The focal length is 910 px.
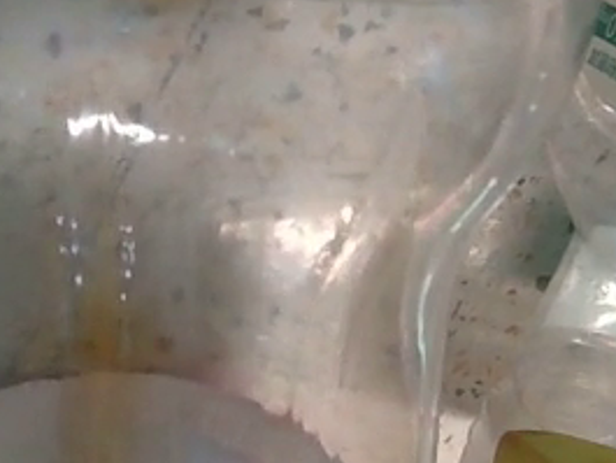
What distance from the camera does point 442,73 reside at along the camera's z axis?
5.58 inches

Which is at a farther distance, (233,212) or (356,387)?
(356,387)

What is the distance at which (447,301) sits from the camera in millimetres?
162

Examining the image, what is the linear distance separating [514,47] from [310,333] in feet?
0.19

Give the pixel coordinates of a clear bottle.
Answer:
[201, 54]

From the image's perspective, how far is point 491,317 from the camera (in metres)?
0.17

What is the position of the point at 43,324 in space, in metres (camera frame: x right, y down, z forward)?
(-0.042, 0.015, 0.141)

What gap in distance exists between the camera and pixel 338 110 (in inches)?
5.49

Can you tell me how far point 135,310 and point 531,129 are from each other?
0.228 feet

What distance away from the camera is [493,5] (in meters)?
0.14

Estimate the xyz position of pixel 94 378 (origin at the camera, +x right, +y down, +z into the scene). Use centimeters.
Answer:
(-3.4, 2.3, 14.4)

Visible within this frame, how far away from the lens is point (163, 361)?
0.15 metres

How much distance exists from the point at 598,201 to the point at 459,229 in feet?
0.08

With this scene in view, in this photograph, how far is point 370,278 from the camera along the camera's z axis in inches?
6.12

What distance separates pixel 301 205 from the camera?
14.5cm

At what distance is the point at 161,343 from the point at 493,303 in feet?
0.19
